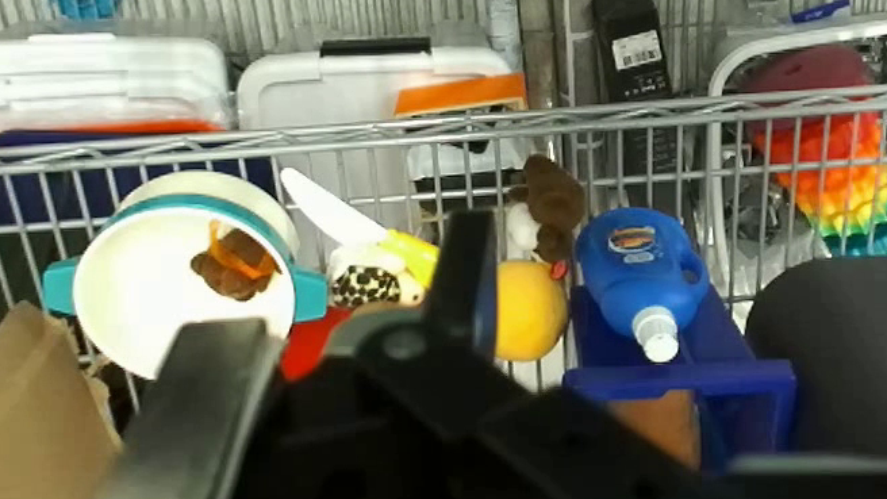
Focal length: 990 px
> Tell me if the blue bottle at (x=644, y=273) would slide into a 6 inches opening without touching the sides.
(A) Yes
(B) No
A
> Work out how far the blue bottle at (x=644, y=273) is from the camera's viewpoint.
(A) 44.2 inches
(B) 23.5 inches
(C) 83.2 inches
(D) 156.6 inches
B
